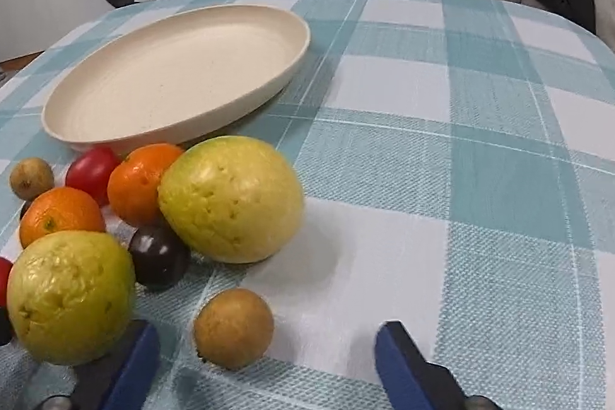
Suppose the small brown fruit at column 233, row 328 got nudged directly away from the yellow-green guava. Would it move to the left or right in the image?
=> right
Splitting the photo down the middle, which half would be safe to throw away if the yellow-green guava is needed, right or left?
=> right
